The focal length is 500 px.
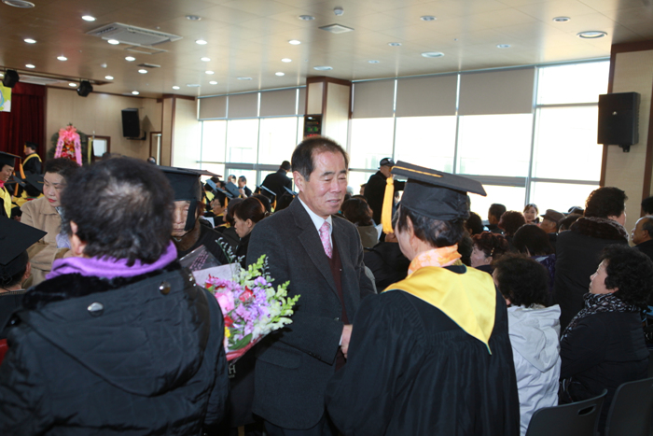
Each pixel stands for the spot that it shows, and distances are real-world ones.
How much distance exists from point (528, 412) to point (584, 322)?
0.65 m

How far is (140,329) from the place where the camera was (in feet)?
3.49

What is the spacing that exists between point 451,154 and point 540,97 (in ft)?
6.87

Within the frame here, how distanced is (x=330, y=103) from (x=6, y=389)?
1128 cm

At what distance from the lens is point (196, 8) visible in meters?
6.94

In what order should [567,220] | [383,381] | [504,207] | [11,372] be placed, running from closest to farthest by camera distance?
[11,372]
[383,381]
[567,220]
[504,207]

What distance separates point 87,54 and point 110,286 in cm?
1135

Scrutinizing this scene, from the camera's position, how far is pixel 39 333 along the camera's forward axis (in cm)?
100

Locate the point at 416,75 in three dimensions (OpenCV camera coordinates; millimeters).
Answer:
(1974, -3129, 10914)

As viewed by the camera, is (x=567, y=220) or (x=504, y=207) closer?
(x=567, y=220)

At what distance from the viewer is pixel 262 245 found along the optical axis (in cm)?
197

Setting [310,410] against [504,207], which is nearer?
[310,410]

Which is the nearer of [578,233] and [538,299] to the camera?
[538,299]

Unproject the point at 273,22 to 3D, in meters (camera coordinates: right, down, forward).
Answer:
(-0.79, -2.92, 7.45)

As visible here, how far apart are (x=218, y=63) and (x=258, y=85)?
2778mm

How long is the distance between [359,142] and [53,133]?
1078 centimetres

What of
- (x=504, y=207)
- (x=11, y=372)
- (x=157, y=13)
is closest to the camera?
(x=11, y=372)

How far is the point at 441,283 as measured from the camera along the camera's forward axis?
1453 mm

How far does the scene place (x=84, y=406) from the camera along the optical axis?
1.04 m

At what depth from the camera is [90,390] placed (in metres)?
1.05

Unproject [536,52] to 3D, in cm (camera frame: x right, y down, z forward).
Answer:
(352, -276, 834)

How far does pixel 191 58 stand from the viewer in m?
10.4

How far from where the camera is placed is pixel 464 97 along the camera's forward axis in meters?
10.3
